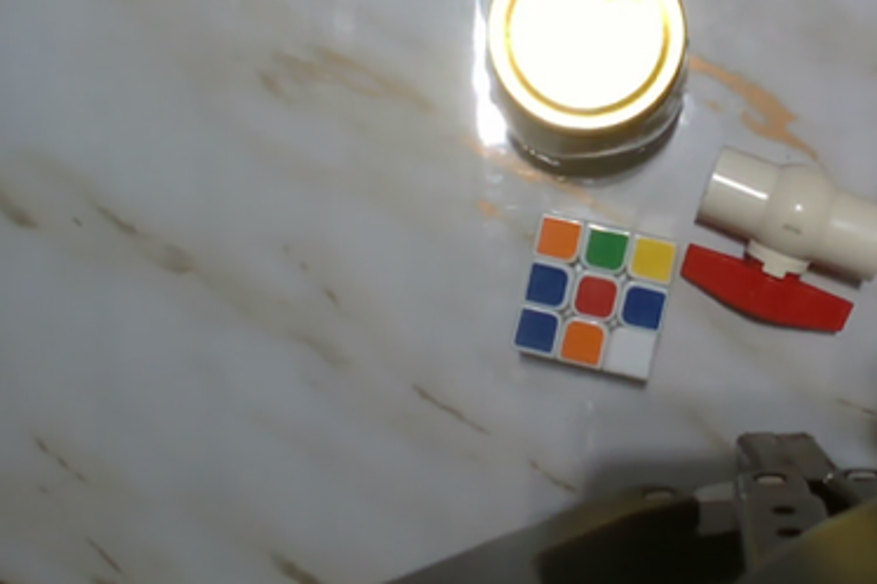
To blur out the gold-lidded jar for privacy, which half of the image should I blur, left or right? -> right
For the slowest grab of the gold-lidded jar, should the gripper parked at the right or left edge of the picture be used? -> left
